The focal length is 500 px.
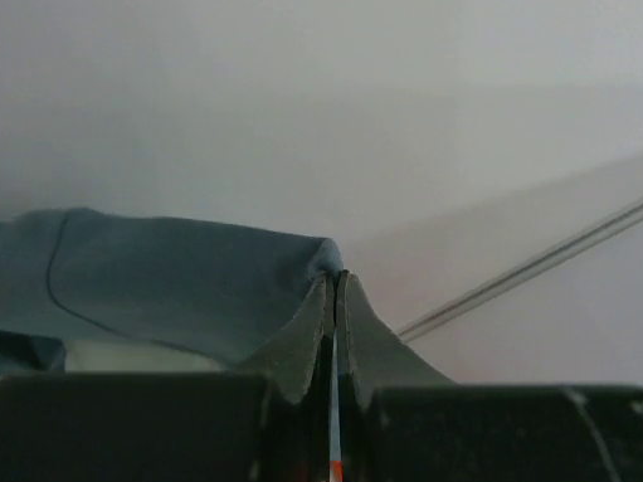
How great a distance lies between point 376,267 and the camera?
75.9 centimetres

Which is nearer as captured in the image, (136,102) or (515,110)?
(136,102)

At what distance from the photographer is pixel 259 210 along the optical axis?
529 millimetres

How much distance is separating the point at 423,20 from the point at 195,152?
21.4 centimetres

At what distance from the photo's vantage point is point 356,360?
0.082 metres

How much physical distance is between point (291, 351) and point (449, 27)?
0.357m

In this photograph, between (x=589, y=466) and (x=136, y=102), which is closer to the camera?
(x=589, y=466)

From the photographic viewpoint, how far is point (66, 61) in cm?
31.5

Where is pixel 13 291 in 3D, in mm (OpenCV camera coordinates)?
(-179, 29, 292)

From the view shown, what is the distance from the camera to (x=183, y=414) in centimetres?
3.3

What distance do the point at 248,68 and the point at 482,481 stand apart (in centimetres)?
36.3

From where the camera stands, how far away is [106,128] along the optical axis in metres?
0.375

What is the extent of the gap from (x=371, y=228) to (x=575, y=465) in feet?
2.000

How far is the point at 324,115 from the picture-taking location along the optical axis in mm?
424

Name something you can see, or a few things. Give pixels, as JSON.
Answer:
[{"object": "cloth", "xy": [159, 276]}]

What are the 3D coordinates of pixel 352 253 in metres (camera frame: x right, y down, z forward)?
(0.044, 0.017, 0.689)

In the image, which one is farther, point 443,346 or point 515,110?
point 443,346

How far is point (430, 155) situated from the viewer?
1.723 ft
